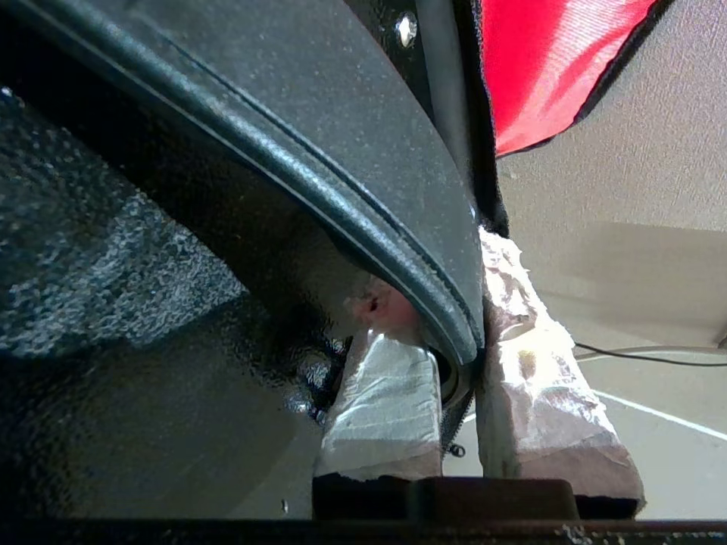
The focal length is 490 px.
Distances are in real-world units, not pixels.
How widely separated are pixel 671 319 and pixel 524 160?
8.78 inches

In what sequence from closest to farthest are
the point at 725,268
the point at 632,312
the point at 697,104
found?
the point at 697,104 < the point at 725,268 < the point at 632,312

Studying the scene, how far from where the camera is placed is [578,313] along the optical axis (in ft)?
1.656

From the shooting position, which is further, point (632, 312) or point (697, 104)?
point (632, 312)

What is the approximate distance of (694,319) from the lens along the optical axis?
41.9cm

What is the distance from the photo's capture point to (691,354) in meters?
0.464

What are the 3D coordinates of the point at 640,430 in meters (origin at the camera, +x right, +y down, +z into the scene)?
(0.361, 0.207, 0.600)

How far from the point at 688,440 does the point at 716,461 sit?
1.43 inches

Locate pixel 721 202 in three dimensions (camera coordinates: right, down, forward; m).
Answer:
(0.245, -0.048, 0.310)

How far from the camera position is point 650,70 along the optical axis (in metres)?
0.266

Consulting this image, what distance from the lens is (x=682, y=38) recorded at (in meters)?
0.245

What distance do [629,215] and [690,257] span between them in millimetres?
63

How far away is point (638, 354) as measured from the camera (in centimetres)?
51.5

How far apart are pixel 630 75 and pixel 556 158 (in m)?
0.085

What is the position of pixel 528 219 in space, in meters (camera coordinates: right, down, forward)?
(0.148, -0.048, 0.424)

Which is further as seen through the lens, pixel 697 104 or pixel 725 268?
pixel 725 268

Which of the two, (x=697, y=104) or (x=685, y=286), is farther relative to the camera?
(x=685, y=286)

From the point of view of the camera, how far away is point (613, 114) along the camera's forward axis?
0.987 feet

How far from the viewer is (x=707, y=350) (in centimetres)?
44.7

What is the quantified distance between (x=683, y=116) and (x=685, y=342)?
27.3cm

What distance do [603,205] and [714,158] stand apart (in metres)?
0.088

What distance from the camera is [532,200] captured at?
40.1 cm

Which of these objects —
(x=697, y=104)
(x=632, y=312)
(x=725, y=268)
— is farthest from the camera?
(x=632, y=312)
